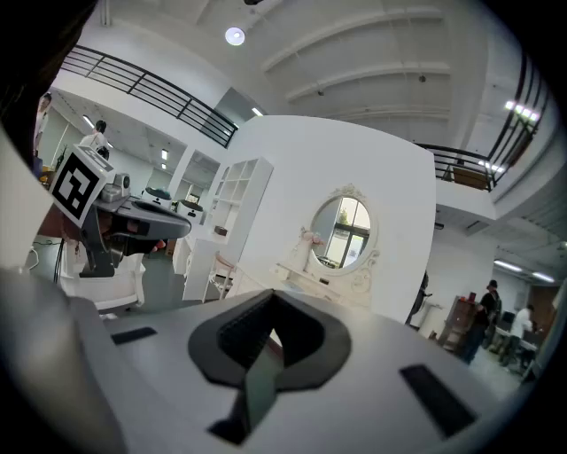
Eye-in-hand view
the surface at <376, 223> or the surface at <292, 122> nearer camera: the surface at <376, 223>
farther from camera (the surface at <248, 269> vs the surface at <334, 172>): the surface at <334, 172>
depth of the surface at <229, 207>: 6.6 ft
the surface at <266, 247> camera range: 4.5 ft
